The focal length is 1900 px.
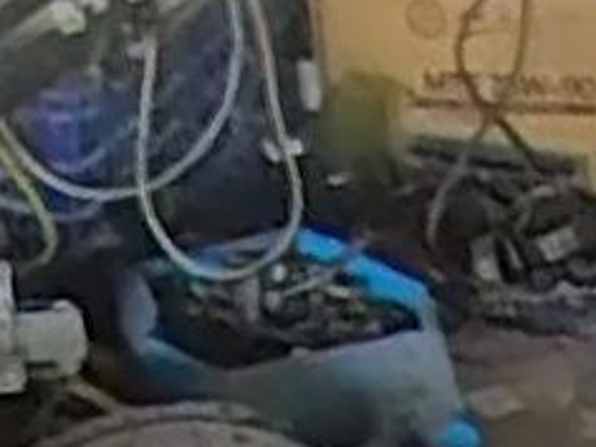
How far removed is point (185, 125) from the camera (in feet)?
5.250

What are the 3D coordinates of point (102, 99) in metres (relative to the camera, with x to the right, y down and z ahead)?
(-0.146, -0.093, 1.451)

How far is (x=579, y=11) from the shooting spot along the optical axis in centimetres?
166.6

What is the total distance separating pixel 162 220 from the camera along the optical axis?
1.550 meters

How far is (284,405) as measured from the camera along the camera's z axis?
1328 mm

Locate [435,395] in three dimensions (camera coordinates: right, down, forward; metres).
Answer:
(0.100, 0.125, 1.386)

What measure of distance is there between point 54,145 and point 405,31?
0.464 m

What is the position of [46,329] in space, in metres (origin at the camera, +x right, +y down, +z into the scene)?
(-0.170, 0.072, 1.332)

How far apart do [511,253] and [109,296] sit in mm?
399

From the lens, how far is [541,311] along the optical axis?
1.603 m

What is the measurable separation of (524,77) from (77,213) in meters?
0.443

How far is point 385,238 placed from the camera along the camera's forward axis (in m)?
1.609

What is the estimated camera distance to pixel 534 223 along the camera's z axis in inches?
66.77

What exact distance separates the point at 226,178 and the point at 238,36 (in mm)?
129

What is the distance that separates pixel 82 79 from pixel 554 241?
1.569 feet

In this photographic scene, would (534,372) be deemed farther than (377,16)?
No

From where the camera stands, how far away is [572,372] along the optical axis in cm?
152.8

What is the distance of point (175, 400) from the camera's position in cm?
130.6

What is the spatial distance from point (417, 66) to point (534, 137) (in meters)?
0.133
